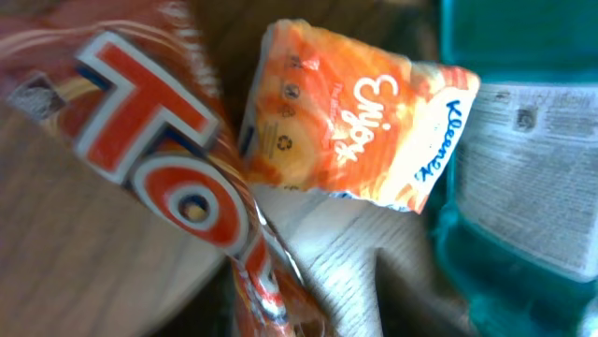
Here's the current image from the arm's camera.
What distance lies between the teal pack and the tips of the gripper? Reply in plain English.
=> Roughly 7.8 cm.
